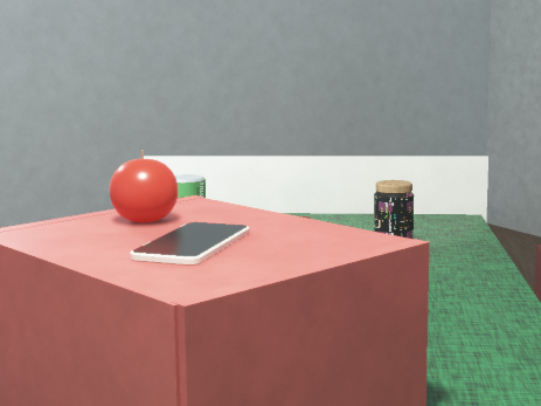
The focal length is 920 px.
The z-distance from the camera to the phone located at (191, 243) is 34.4 in.
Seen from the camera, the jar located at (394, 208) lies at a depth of 62.0 in.
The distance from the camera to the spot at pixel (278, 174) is 77.2 in.
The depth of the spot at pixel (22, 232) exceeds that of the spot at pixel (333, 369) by 5.4 in.
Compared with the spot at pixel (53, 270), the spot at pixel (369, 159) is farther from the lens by 43.2 in.
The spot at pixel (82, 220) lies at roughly 40.4 in from the camera.
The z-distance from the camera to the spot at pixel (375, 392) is 34.7 in.
